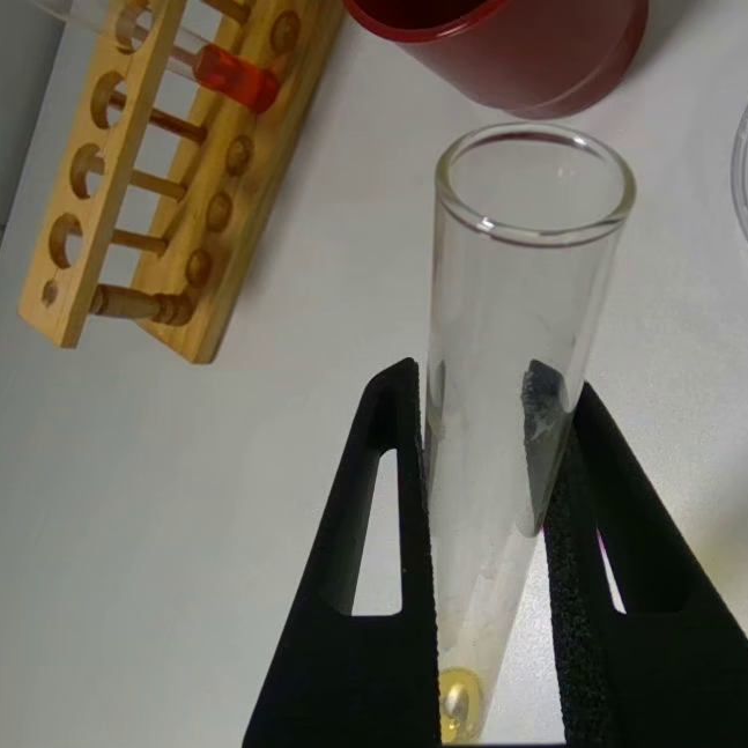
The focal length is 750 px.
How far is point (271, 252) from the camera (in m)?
0.360
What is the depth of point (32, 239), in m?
0.472
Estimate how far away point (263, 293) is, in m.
0.363
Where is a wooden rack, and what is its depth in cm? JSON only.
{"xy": [215, 192], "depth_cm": 36.2}
